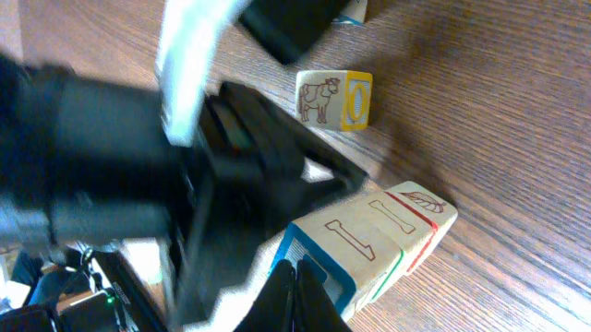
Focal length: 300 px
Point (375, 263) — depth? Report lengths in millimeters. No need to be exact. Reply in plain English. Maybe 95 mm.
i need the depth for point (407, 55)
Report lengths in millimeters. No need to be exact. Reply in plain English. 154 mm from the camera.
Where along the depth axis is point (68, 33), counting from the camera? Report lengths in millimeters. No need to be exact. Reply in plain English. 463 mm.
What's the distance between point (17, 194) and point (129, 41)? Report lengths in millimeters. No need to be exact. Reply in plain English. About 326 mm, straight-line.
